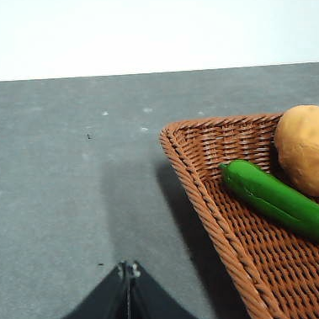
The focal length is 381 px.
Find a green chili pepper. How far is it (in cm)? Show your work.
Position in the image: (299, 209)
Edge pixels: (293, 232), (311, 200)
Span in pixels = √((311 - 293)² + (232 - 200)²) = 37 px
Physical span ≈ 2.9 cm
Depth = focal length × physical span / span in pixels = 381 × 2.9 / 37 = 29.9 cm
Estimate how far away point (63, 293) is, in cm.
28.1
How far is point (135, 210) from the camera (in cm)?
36.8
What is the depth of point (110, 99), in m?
0.631
